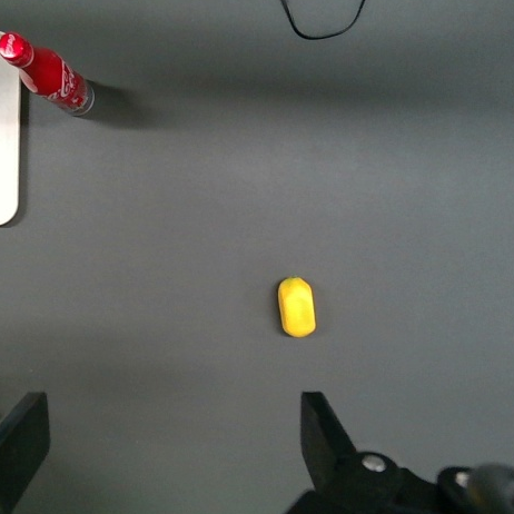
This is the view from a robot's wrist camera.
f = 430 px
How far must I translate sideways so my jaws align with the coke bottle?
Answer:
15.5 cm left
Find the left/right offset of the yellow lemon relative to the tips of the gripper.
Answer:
13.6 cm right
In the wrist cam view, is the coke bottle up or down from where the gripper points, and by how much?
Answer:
20.5 cm up
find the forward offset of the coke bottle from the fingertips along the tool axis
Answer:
~33.8 cm
